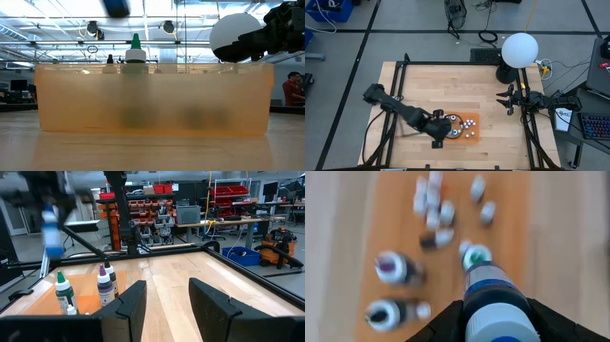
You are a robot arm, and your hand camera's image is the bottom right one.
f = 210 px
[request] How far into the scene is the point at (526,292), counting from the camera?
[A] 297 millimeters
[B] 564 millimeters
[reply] [A]
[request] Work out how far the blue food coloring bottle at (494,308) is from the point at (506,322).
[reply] 9 millimeters
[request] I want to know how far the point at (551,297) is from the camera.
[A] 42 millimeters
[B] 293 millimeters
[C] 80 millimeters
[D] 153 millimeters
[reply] [B]
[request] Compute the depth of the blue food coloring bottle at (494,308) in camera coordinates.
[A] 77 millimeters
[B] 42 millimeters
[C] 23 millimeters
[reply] [A]
